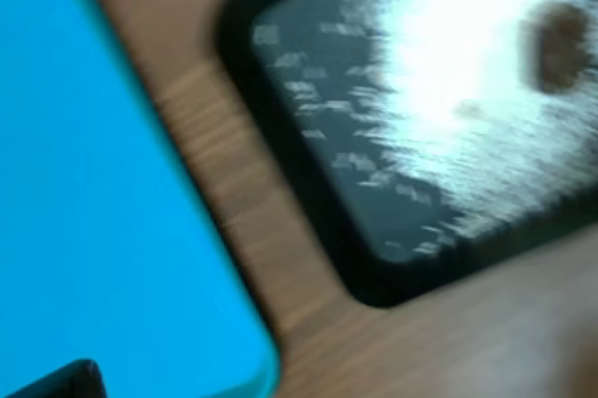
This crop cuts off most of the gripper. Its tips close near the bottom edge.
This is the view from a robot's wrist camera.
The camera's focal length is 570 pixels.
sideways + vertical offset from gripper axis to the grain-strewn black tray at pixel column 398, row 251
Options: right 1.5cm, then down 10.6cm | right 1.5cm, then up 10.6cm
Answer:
right 1.5cm, then down 10.6cm
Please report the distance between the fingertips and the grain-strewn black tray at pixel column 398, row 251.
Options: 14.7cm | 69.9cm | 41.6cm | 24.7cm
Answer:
24.7cm
